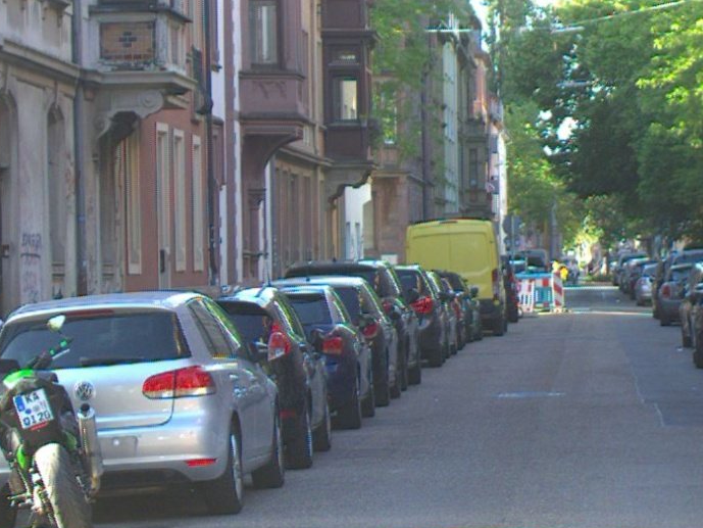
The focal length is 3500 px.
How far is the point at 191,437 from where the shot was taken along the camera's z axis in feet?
72.3

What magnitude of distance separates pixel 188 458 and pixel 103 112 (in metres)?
23.1

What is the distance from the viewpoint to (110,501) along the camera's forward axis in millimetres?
19882

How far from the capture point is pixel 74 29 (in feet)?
139

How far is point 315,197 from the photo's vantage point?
75097 mm

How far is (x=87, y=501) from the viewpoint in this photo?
1970cm

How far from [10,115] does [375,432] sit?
6608mm

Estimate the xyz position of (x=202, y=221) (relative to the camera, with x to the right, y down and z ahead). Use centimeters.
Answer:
(-234, -67, 5472)

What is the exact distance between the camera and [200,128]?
2156 inches

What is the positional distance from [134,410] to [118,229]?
23.2 m

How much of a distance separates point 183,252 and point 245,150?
871 cm

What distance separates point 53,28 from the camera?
40811mm

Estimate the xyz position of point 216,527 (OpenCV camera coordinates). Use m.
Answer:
(-0.88, 1.70, 22.73)

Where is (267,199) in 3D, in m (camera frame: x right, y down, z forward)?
(-1.53, -1.16, 64.07)

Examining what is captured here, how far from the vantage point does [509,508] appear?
916 inches

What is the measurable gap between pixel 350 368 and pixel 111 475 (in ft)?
28.4

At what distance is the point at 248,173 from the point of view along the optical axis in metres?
62.8
